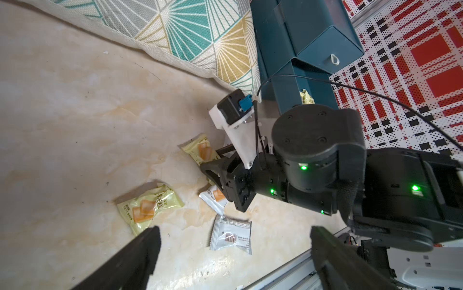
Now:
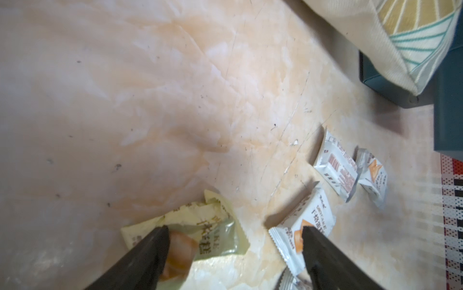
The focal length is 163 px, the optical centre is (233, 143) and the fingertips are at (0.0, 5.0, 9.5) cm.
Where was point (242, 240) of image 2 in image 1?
[180, 199]
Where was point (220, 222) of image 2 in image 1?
[166, 193]
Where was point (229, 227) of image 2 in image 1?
[171, 194]
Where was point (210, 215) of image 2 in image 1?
[160, 191]
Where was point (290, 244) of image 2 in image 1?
[211, 197]
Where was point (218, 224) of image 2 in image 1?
[165, 193]
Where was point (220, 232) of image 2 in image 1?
[166, 197]
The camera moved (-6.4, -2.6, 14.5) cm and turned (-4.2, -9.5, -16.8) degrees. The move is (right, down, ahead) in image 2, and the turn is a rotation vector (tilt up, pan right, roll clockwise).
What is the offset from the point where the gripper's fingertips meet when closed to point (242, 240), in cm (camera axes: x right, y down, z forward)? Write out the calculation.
In image 1: (180, 199)
Lens distortion: small
Corrected for the turn = (180, 199) rotated by (4.2, 9.5, 16.8) degrees = (198, 171)
Parallax in y = 171 − 240 = -69 px
Pixels from centre = 171 − 143 = 28 px
Depth = (focal length × move down − pixels from centre × move ahead) / parallax = (163 × (-2.6) − 28 × 14.5) / (-69) = (-423.8 − 406) / (-69) = -829.8 / (-69) = 12.0 cm
Right of the camera ≈ 0.7 cm
Down from the camera ≈ 6.7 cm
Offset = (right, down, depth) − fingertips = (0.7, 6.7, 12.0) − (0.0, 5.0, 9.5) = (0.7, 1.7, 2.5) cm
Between the fingers? no
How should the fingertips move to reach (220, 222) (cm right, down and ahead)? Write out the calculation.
In image 1: (166, 193)
Lens distortion: small
Corrected for the turn = (166, 193) rotated by (4.2, 9.5, 16.8) degrees = (187, 162)
Parallax in y = 162 − 222 = -60 px
Pixels from centre = 162 − 143 = 19 px
Depth = (focal length × move down − pixels from centre × move ahead) / parallax = (163 × (-2.6) − 19 × 14.5) / (-60) = (-423.8 − 275.5) / (-60) = -699.3 / (-60) = 11.7 cm
Right of the camera ≈ -0.9 cm
Down from the camera ≈ 5.3 cm
Offset = (right, down, depth) − fingertips = (-0.9, 5.3, 11.7) − (0.0, 5.0, 9.5) = (-0.9, 0.3, 2.2) cm
Between the fingers? no
